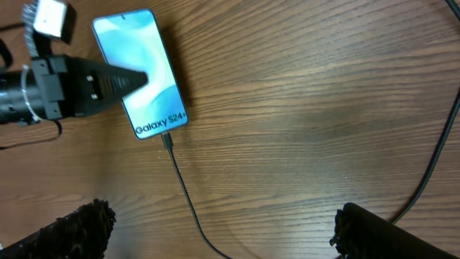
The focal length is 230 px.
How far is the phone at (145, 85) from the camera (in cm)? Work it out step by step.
Actual size ≈ 15.3 cm
Endpoints: (120, 13), (161, 131)
Apparent size = √((161 - 120)² + (131 - 13)²) = 125 px
Distance = focal length · actual size / apparent size = 230 · 15.3 / 125 = 28.2 cm
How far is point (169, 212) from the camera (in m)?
0.42
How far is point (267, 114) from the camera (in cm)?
31.5
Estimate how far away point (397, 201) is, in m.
0.27
